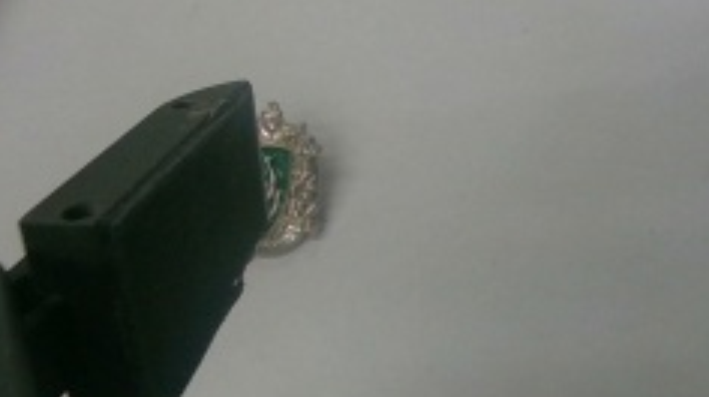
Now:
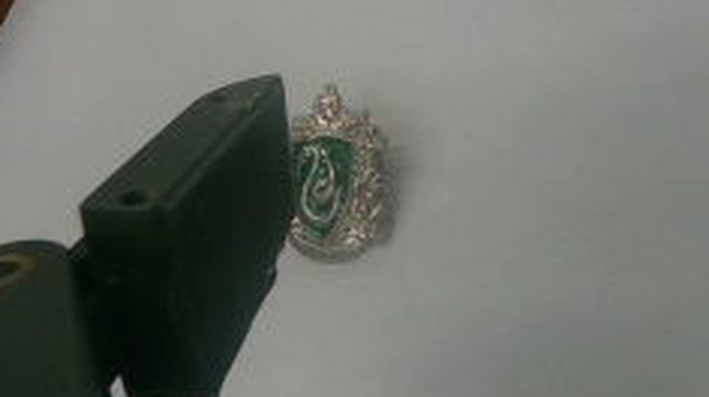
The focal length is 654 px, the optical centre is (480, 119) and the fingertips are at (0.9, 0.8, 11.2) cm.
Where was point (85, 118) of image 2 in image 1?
[35, 141]
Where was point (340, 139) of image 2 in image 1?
[282, 148]
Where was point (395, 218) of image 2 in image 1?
[328, 215]
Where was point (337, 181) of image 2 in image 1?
[278, 184]
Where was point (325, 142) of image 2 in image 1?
[269, 151]
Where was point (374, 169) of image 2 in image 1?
[309, 173]
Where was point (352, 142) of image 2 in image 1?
[292, 150]
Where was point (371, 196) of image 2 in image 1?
[306, 197]
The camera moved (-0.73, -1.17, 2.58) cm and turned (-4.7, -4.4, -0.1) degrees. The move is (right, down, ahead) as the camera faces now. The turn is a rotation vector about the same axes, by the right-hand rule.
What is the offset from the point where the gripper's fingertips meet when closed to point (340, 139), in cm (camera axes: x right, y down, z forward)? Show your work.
Same point in image 1: (282, 148)
Lens distortion: small
Without the rotation = (282, 148) rotated by (4.7, 4.4, 0.1) degrees = (336, 94)
Disparity in y = 94 - 139 = -45 px
Pixels from centre = 94 - 119 = -25 px
Depth = (focal length * move down - pixels from centre * move ahead) / disparity = (654 * (-1.17) - (-25) * 2.58) / (-45) = (-765.18 - (-64.5)) / (-45) = -700.68 / (-45) = 15.6 cm
Right of the camera = (x - centre x) * depth / focal length = (340 - 480) * 15.6 / 654 = -3.3 cm
Down from the camera = (y - centre y) * depth / focal length = (139 - 119) * 15.6 / 654 = 0.5 cm
From the fingertips = (right, down, depth) - fingertips = (-3.3, 0.5, 15.6) - (0.9, 0.8, 11.2) = (-4.2, -0.3, 4.4) cm
Between the fingers? no
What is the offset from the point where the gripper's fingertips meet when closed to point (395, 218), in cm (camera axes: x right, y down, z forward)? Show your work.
Same point in image 1: (328, 215)
Lens distortion: small
Without the rotation = (328, 215) rotated by (4.7, 4.4, 0.1) degrees = (381, 159)
Disparity in y = 159 - 218 = -59 px
Pixels from centre = 159 - 119 = 40 px
Depth = (focal length * move down - pixels from centre * move ahead) / disparity = (654 * (-1.17) - 40 * 2.58) / (-59) = (-765.18 - 103.2) / (-59) = -868.38 / (-59) = 14.7 cm
Right of the camera = (x - centre x) * depth / focal length = (395 - 480) * 14.7 / 654 = -1.9 cm
Down from the camera = (y - centre y) * depth / focal length = (218 - 119) * 14.7 / 654 = 2.2 cm
From the fingertips = (right, down, depth) - fingertips = (-1.9, 2.2, 14.7) - (0.9, 0.8, 11.2) = (-2.8, 1.4, 3.5) cm
Between the fingers? no
